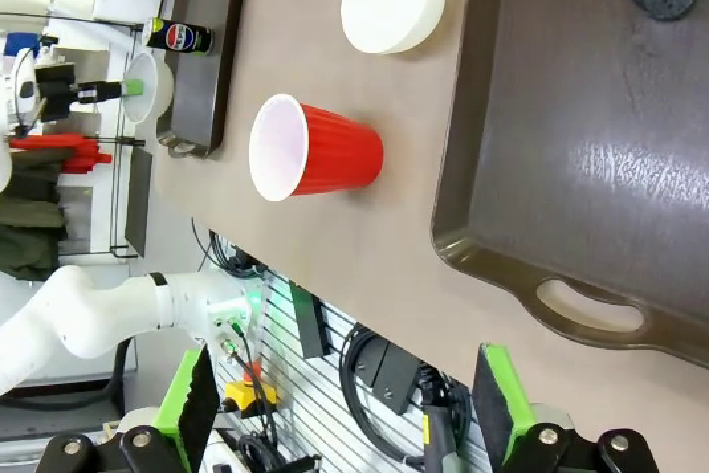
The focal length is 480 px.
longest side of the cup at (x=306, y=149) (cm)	13.1
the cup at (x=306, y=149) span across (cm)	7.6
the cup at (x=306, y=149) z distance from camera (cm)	39.7
